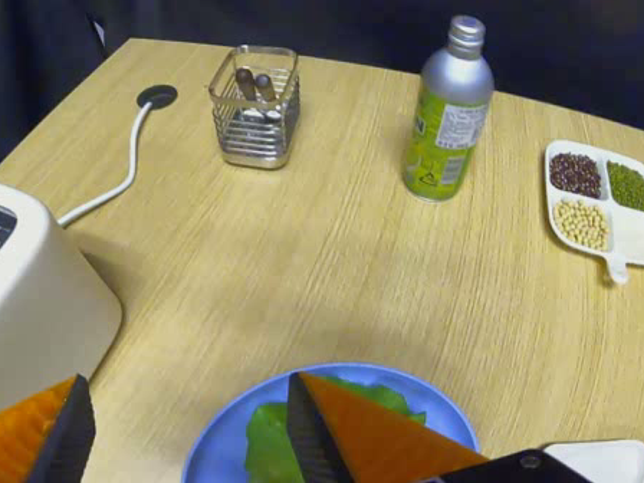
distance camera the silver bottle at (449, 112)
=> 368mm
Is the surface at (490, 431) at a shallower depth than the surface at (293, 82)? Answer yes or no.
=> Yes
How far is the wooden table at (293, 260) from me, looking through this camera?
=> 425mm
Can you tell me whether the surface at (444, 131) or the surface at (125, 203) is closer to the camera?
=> The surface at (444, 131)
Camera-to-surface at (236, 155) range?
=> 478mm
